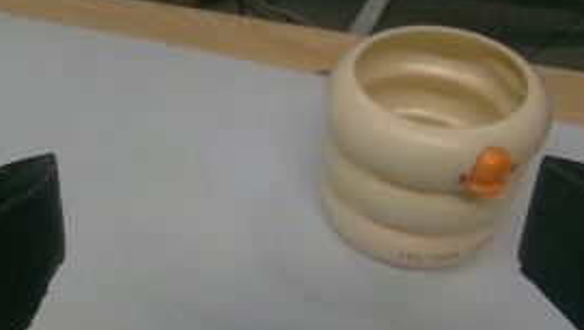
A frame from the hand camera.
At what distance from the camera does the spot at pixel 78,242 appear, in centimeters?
27.7 centimetres

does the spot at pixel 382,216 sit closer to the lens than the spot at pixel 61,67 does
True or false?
true

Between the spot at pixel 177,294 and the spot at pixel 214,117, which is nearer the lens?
the spot at pixel 177,294

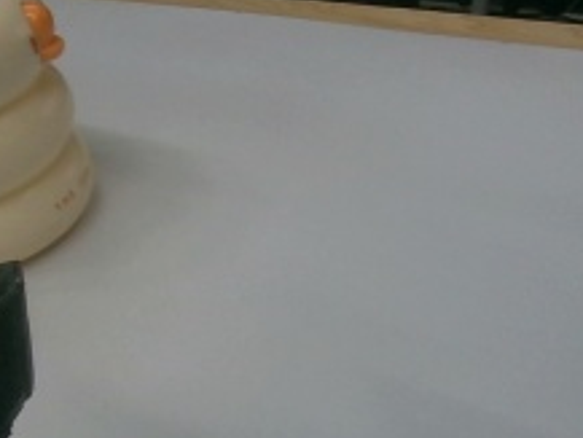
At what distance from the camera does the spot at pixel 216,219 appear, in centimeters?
25.8 centimetres

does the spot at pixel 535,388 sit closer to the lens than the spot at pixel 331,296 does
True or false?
true

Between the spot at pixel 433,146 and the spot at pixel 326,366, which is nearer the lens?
the spot at pixel 326,366

